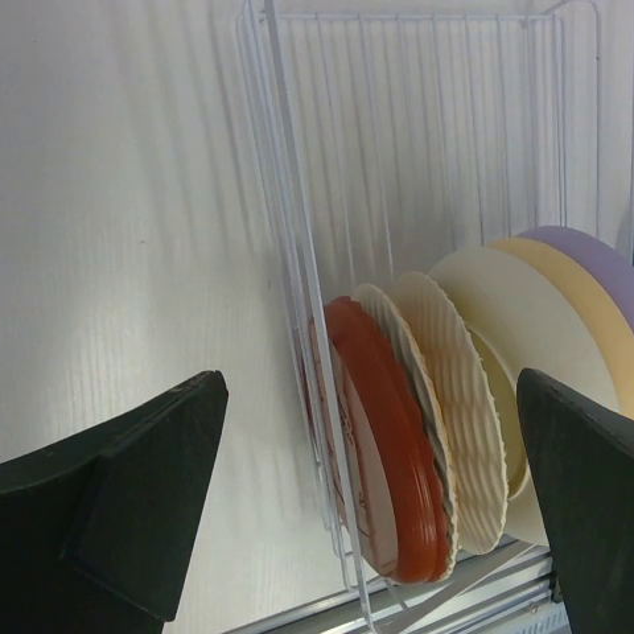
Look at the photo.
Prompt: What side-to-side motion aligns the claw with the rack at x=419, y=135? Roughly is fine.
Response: Right 0.04 m

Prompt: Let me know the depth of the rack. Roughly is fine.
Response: 0.39 m

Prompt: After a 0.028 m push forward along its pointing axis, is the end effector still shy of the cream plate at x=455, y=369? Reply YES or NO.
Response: YES

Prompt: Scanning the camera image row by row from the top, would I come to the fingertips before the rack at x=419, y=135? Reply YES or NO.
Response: NO

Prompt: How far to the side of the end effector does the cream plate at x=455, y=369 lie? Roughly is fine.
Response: Right 0.04 m

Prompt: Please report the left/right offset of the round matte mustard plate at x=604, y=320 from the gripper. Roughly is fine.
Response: Right 0.13 m

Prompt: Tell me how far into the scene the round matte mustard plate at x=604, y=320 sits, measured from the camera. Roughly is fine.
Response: 0.28 m

